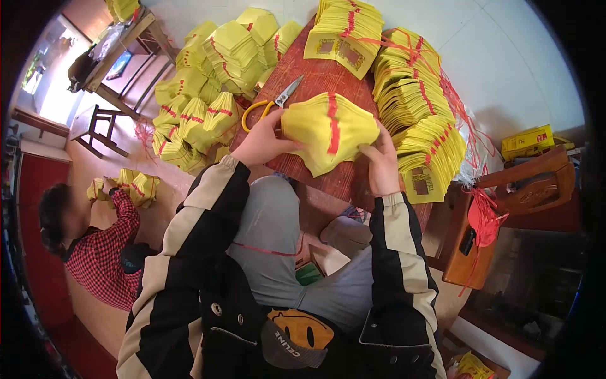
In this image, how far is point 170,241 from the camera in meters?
0.269

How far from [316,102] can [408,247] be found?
33.9 cm

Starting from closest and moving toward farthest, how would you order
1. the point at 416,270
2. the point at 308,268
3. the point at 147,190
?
the point at 416,270 < the point at 308,268 < the point at 147,190

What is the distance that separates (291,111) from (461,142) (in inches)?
18.68

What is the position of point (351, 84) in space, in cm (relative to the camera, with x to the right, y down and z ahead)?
(15.9, -31.6, 49.4)

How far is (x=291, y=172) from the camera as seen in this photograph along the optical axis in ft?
1.567

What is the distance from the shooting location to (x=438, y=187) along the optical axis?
377 millimetres

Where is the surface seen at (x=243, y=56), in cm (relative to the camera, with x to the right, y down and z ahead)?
(-21.4, -53.7, 61.5)

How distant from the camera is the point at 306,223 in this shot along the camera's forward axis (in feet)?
3.058

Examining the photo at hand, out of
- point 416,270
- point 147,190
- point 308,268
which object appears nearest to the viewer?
point 416,270

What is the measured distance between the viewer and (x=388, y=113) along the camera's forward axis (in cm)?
45.3

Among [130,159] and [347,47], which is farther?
[130,159]

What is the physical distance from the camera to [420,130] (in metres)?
0.364

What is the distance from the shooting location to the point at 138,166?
34.94 inches

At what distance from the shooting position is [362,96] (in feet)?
1.629

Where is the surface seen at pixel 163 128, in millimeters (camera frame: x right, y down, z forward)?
(-580, -273, 659)

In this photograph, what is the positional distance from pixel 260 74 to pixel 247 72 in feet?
0.343

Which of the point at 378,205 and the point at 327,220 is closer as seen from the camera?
the point at 378,205

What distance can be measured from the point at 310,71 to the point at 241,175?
37.9 centimetres

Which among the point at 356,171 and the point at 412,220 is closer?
the point at 412,220

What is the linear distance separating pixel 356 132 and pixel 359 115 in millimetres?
44

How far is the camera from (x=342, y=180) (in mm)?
485

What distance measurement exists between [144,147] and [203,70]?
1.959 ft
